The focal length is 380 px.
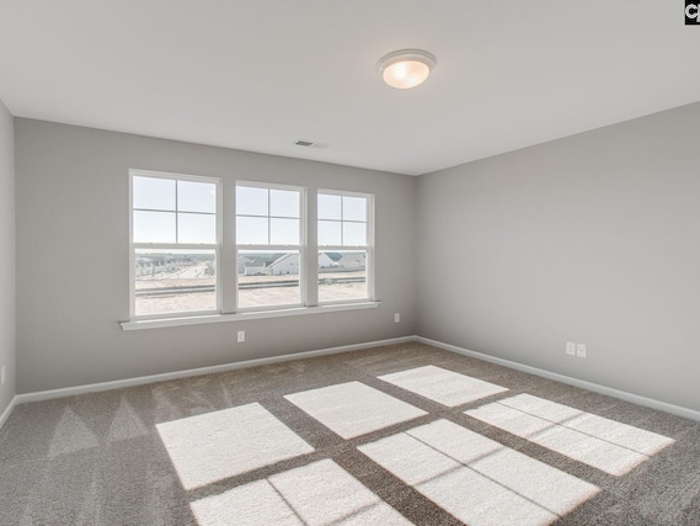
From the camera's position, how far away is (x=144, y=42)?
210 centimetres

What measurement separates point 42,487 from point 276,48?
109 inches

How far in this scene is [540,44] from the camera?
218 cm

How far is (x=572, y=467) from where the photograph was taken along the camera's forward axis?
234 centimetres

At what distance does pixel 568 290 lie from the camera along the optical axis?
12.8ft

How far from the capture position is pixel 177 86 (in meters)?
2.65

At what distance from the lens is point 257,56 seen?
88.9 inches

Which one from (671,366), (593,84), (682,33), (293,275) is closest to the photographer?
(682,33)

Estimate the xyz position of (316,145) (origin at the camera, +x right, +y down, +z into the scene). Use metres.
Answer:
(-0.36, -1.26, 4.11)

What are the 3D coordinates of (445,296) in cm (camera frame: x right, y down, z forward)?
(129, 45, 524)

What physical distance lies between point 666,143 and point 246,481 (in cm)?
397

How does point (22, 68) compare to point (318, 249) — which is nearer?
point (22, 68)

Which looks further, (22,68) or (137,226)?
(137,226)

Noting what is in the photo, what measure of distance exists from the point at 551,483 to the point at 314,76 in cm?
284

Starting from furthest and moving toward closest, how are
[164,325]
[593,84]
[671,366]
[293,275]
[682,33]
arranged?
[293,275] > [164,325] > [671,366] > [593,84] > [682,33]

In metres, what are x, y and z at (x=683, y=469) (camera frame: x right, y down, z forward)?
(1.97, 1.23, 2.34)

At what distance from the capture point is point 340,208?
5.10 metres

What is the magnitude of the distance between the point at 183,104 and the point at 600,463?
3.78 m

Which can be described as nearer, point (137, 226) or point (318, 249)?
point (137, 226)

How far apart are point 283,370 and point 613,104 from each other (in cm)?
385

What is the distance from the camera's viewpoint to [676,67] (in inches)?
96.9

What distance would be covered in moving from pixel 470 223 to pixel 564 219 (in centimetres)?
116

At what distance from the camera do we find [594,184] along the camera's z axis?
3648 millimetres
